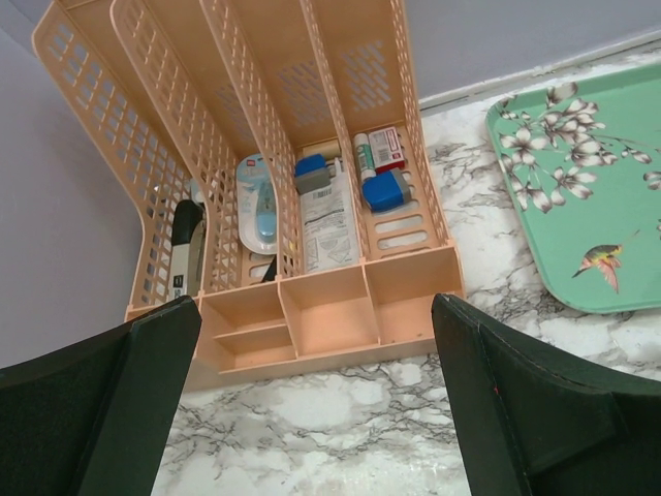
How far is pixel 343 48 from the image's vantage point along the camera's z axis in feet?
1.507

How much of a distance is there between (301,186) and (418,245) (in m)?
0.173

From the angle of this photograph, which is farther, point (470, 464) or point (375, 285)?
point (375, 285)

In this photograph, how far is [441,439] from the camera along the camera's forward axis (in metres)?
0.354

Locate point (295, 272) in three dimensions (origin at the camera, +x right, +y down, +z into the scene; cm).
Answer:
(-4.2, 2.0, 44.3)

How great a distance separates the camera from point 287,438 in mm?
387

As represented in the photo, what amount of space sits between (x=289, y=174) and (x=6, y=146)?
0.290 metres

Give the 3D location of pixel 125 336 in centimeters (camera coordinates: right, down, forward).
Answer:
(-5.2, 2.1, 10.0)

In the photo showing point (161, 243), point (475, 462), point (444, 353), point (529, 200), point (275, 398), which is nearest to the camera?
point (475, 462)

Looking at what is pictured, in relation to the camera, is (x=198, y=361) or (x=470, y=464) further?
(x=198, y=361)

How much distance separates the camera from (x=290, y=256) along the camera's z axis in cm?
43.1

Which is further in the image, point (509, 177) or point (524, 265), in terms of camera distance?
point (509, 177)

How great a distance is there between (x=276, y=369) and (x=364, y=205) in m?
0.224

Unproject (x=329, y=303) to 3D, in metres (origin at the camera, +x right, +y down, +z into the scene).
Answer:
(-0.005, 0.052, 0.422)

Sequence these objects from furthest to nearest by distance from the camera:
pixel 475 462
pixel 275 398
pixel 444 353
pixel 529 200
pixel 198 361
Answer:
pixel 529 200
pixel 275 398
pixel 198 361
pixel 444 353
pixel 475 462

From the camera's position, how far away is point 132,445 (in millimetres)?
100

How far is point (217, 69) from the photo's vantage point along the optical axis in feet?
1.539

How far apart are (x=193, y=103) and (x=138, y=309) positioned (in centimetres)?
24.0

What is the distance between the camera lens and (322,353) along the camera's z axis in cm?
37.9

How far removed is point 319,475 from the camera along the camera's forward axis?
364mm

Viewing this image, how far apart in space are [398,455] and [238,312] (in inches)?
8.08

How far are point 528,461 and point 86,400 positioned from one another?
90 mm

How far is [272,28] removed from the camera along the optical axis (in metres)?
0.437
